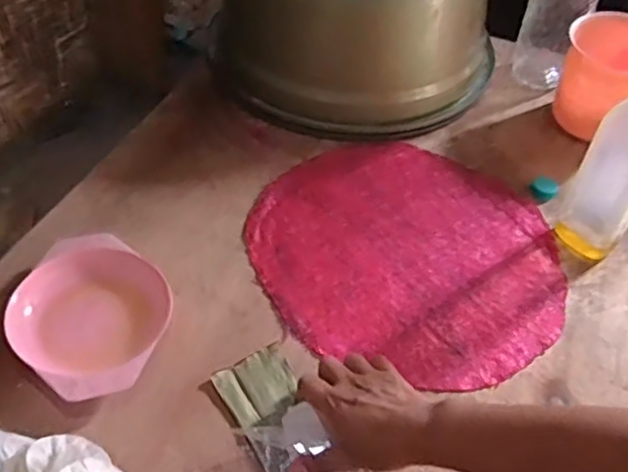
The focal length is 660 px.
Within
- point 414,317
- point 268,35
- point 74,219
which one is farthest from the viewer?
point 268,35

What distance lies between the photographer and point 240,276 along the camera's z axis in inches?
27.77

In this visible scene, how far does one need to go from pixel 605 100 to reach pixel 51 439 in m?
0.72

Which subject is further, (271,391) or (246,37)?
(246,37)

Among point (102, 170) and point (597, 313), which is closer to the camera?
point (597, 313)

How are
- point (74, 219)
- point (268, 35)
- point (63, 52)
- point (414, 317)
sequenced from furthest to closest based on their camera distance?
point (63, 52)
point (268, 35)
point (74, 219)
point (414, 317)

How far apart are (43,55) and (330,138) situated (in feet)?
1.36

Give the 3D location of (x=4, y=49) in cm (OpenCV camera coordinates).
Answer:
(-39.3, -23.7, 85.6)

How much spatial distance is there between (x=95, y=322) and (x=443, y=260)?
1.209ft

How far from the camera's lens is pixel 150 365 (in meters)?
0.62

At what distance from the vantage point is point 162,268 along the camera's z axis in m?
0.70

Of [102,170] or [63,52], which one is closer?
[102,170]

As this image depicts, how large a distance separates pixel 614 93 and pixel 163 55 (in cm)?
64.4

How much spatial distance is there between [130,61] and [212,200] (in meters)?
0.35

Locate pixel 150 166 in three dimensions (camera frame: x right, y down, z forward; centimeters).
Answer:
(-19.9, -8.4, 81.4)

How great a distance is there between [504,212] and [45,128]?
2.132 feet

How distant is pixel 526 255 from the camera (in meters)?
0.74

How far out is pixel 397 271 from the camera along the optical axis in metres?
0.71

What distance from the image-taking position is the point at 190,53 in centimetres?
116.1

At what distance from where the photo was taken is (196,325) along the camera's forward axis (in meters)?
0.66

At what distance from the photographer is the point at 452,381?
2.037 ft

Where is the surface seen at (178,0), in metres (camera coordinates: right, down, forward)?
(-0.241, -0.421, 1.199)

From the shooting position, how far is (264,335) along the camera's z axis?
65.4 cm
